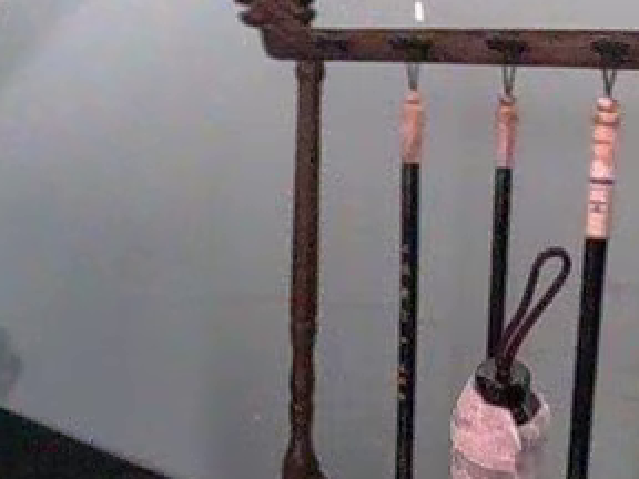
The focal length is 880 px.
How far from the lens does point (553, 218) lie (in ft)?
1.530

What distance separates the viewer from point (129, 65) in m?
0.680

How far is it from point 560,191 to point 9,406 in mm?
630

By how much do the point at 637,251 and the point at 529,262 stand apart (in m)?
0.065

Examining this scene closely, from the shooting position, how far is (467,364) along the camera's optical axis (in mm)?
520

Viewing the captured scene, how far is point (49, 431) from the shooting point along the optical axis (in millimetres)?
830

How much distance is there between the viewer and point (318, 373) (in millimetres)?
602

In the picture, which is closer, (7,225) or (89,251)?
(89,251)

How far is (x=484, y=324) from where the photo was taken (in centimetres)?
50.8

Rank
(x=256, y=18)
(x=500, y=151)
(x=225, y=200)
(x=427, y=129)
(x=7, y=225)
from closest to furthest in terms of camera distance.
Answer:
(x=500, y=151) → (x=256, y=18) → (x=427, y=129) → (x=225, y=200) → (x=7, y=225)

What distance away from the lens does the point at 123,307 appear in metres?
0.738

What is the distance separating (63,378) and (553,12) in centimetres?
56.2

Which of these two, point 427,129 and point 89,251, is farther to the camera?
point 89,251

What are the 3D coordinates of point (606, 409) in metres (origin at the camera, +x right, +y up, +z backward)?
(0.158, -0.093, -0.462)

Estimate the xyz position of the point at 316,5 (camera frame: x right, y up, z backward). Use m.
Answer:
(-0.001, 0.144, -0.551)

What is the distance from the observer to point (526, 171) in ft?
1.550

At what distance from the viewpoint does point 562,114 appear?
1.486 feet

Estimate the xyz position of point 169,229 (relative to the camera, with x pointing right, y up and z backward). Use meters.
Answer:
(-0.111, 0.007, -0.683)

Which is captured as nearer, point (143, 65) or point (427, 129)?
point (427, 129)

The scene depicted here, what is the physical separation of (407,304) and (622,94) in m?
0.166

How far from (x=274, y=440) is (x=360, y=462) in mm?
81

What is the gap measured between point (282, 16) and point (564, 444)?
0.917 ft

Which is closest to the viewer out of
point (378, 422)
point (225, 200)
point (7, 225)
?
point (378, 422)
